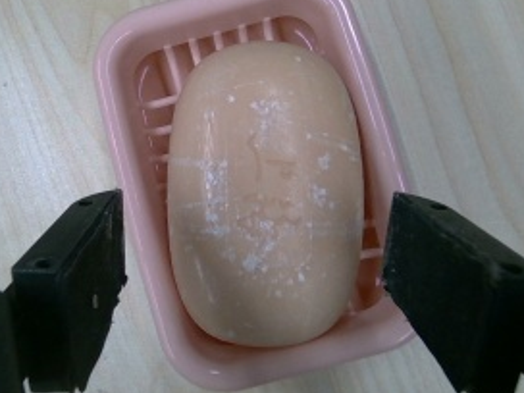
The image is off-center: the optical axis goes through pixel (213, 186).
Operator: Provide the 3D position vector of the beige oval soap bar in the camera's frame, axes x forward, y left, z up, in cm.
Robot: (11.6, -1.5, 0.0)
